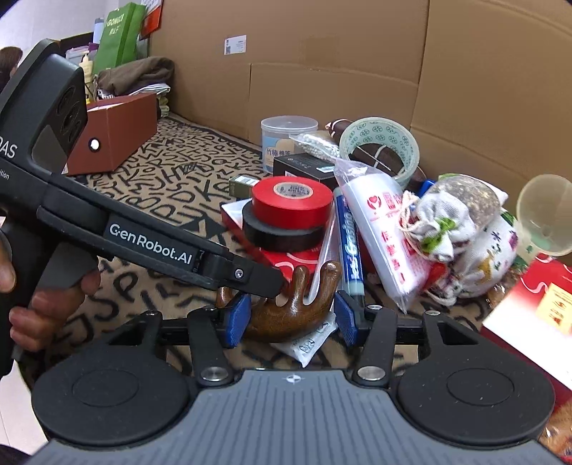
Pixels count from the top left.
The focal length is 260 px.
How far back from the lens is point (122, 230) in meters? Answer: 0.081 m
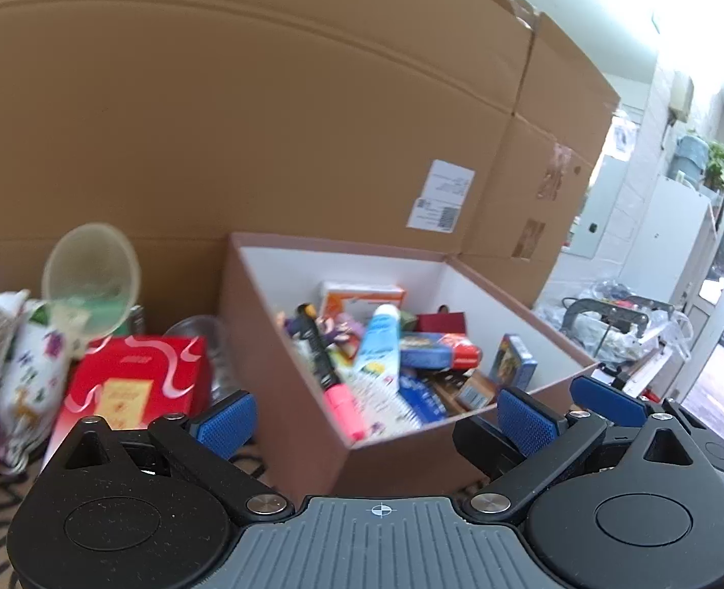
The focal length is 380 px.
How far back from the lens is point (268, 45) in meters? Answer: 0.277 m
